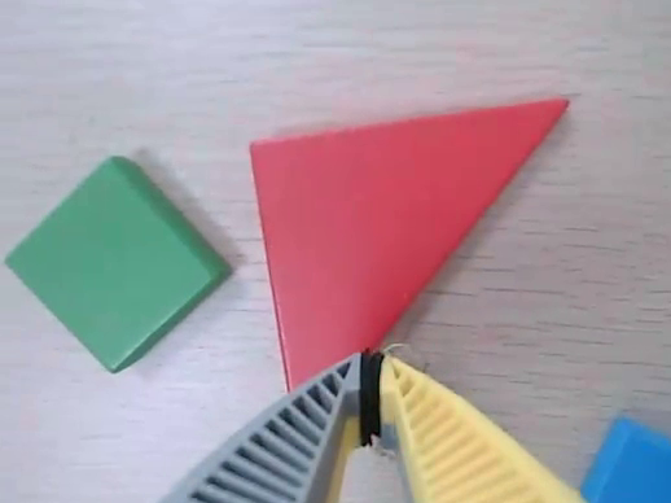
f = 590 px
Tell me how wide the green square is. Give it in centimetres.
4 centimetres

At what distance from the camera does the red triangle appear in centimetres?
13 centimetres

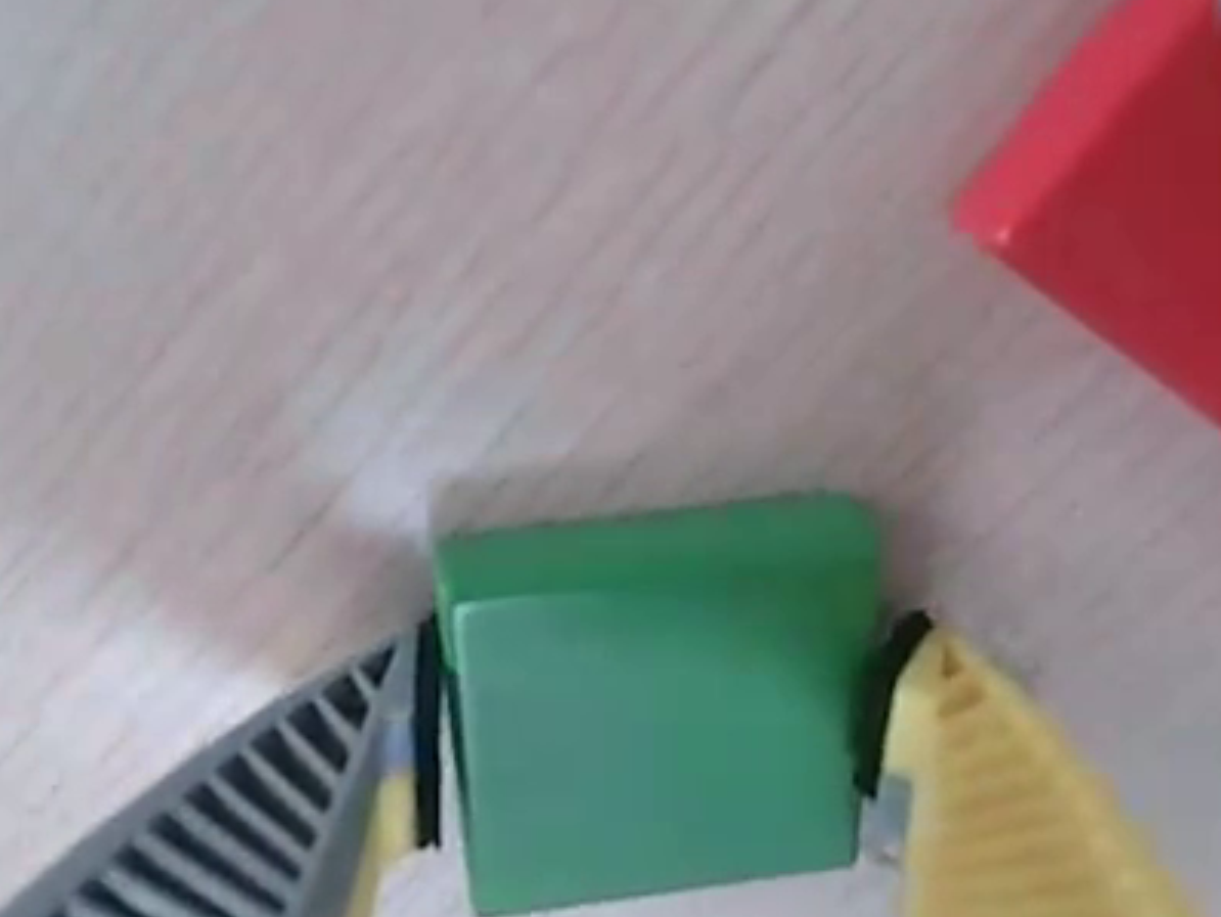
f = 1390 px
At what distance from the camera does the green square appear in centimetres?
13 centimetres

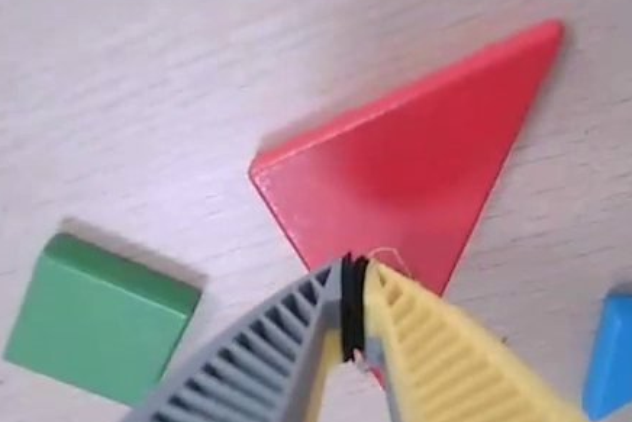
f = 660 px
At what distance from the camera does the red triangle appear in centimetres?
13 centimetres

